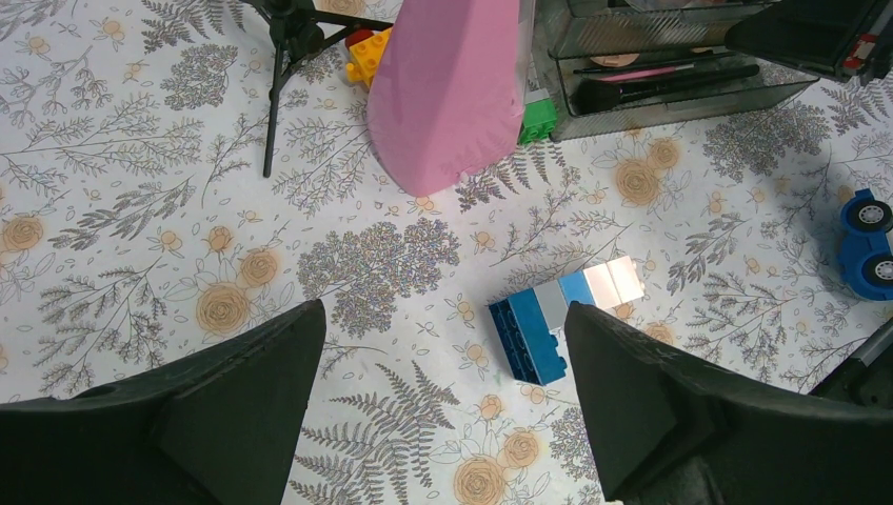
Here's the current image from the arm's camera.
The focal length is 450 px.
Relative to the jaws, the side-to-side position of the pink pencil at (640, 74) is 18.2 centimeters to the right.
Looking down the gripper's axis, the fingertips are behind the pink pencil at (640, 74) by 32.1 centimeters.
